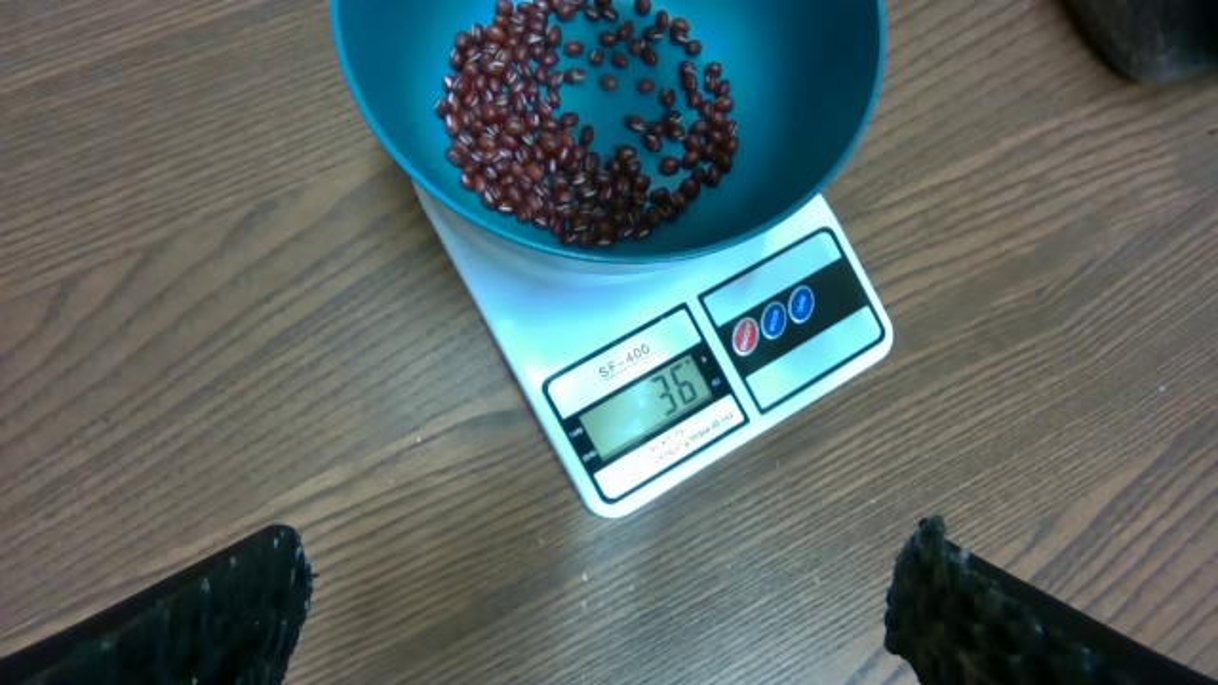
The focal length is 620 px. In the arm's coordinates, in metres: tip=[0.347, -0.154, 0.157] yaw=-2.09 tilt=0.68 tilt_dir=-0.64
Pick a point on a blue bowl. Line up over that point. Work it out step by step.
Blue bowl: pixel (796, 48)
Going straight down, the gripper lands at: (568, 509)
Offset right in the picture ≈ 0.076 m
Offset up in the picture ≈ 0.167 m
Picture right, in the arm's axes = (cos(yaw), sin(yaw)) = (cos(-2.09), sin(-2.09)) = (-0.496, -0.868)
Picture up, in the arm's axes = (-sin(yaw), cos(yaw)) = (0.868, -0.496)
Move = offset right × picture right + offset up × picture up = 0.076 × (-0.496, -0.868) + 0.167 × (0.868, -0.496) = (0.107, -0.149) m
New position = tip + move = (0.347, -0.154) + (0.107, -0.149) = (0.454, -0.303) m
Length of the move = √(0.107² + (-0.149)²) = 0.183 m
Lined up already (within 0.02 m)? 0.183 ≥ 0.02, so no
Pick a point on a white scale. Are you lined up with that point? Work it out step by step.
White scale: pixel (670, 354)
Going straight down, the gripper lands at: (568, 509)
Offset right in the picture ≈ 0.039 m
Offset up in the picture ≈ 0.061 m
Picture right, in the arm's axes = (cos(yaw), sin(yaw)) = (cos(-2.09), sin(-2.09)) = (-0.496, -0.868)
Picture up, in the arm's axes = (-sin(yaw), cos(yaw)) = (0.868, -0.496)
Move = offset right × picture right + offset up × picture up = 0.039 × (-0.496, -0.868) + 0.061 × (0.868, -0.496) = (0.034, -0.064) m
New position = tip + move = (0.347, -0.154) + (0.034, -0.064) = (0.381, -0.218) m
Length of the move = √(0.034² + (-0.064)²) = 0.072 m
Lined up (within 0.02 m)? 0.072 ≥ 0.02, so no
